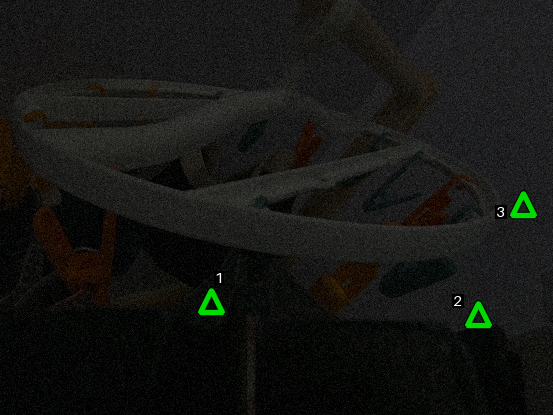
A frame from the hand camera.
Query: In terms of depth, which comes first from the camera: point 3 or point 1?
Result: point 1
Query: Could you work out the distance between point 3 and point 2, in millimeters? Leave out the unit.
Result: 238
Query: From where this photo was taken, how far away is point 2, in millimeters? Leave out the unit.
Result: 686
